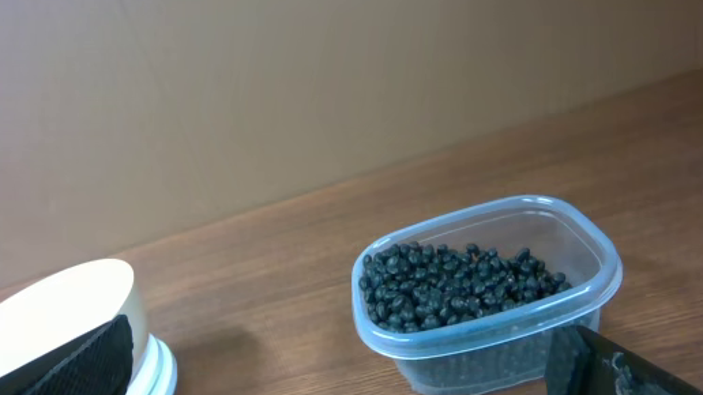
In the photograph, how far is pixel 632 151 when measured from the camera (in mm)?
470

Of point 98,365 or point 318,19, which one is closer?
point 98,365

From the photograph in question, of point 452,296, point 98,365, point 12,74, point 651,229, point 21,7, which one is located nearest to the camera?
point 98,365

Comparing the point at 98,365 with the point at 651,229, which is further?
the point at 651,229

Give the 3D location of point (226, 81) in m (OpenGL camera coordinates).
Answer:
(-0.162, 0.152, -0.569)

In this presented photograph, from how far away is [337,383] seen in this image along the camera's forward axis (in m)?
0.332

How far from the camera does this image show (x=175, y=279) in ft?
1.812

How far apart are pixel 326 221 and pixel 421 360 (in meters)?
0.314

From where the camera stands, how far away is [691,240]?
13.41 inches

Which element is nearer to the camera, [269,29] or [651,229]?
[651,229]

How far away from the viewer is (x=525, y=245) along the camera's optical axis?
33.3 cm

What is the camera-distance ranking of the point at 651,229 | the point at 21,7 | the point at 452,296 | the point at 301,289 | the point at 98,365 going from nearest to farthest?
the point at 98,365
the point at 452,296
the point at 651,229
the point at 301,289
the point at 21,7

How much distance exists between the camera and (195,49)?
0.548 meters

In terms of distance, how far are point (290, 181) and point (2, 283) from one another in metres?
0.513

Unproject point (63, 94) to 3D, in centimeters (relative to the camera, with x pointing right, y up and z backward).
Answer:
(-37.9, 13.5, -56.9)

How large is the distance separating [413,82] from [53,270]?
63.5cm

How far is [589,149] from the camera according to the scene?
50.4 centimetres

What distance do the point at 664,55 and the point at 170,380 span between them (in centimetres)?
69.1

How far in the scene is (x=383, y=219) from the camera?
1.692 feet

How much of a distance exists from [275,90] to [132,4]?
0.645 feet

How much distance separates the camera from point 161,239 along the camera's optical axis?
0.679 m

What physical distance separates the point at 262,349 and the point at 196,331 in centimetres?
9.3

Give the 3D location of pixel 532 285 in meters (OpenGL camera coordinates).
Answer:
(0.119, -0.058, -0.292)
